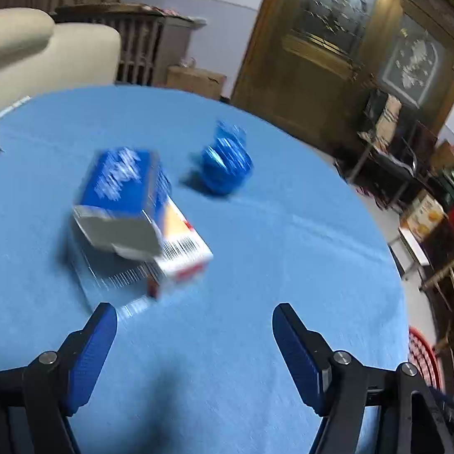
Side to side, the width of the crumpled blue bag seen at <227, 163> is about 7 cm.
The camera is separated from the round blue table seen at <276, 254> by 28 cm.
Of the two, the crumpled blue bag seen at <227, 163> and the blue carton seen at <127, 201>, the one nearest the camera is the blue carton.
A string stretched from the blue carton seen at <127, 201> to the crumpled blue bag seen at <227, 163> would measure 17 cm.
